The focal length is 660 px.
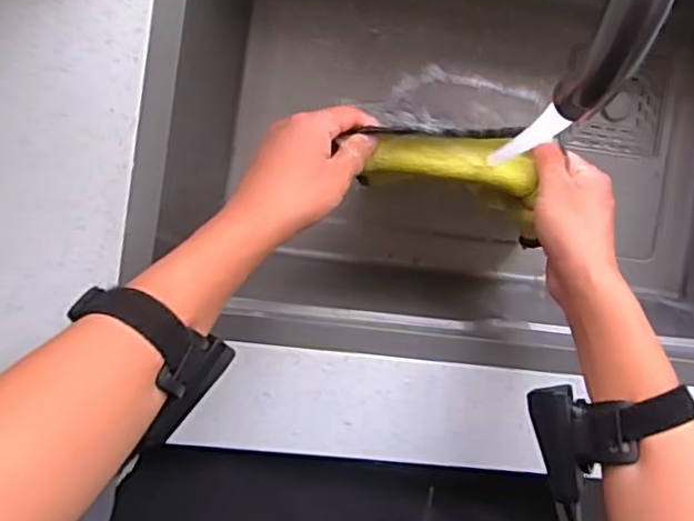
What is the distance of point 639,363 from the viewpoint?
399 millimetres

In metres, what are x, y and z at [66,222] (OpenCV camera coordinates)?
(-0.210, -0.034, 0.563)

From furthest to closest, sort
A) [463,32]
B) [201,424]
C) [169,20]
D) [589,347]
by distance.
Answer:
[463,32]
[201,424]
[169,20]
[589,347]

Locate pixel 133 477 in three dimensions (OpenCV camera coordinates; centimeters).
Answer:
(-17.0, 17.5, 64.2)

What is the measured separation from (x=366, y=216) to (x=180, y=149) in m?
0.240

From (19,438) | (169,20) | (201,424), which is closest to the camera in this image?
(19,438)

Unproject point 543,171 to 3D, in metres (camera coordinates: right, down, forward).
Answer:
(0.152, -0.068, 0.487)

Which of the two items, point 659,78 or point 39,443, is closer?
point 39,443

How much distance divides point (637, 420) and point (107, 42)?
0.468 meters

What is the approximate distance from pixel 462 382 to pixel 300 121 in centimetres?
25.8

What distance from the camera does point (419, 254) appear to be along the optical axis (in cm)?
76.5

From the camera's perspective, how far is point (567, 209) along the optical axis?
461 millimetres

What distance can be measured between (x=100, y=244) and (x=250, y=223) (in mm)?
162

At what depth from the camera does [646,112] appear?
0.728m

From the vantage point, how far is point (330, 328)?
0.581m

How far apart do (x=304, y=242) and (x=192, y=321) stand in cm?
33.4

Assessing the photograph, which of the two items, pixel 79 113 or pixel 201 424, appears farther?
pixel 201 424

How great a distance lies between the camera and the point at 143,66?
53.9 centimetres

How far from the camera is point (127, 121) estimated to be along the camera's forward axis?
548 mm

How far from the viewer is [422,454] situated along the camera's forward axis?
589 millimetres

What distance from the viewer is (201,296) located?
0.431 metres

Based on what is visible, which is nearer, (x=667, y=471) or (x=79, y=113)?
(x=667, y=471)

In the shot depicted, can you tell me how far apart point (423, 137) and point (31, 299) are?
1.063 feet
